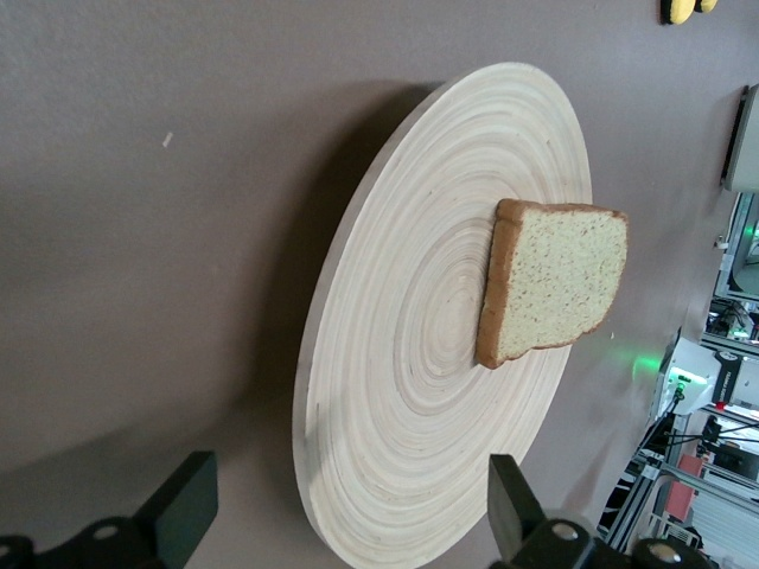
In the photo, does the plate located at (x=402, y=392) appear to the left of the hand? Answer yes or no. No
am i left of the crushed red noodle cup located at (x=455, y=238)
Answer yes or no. No crushed red noodle cup in this image
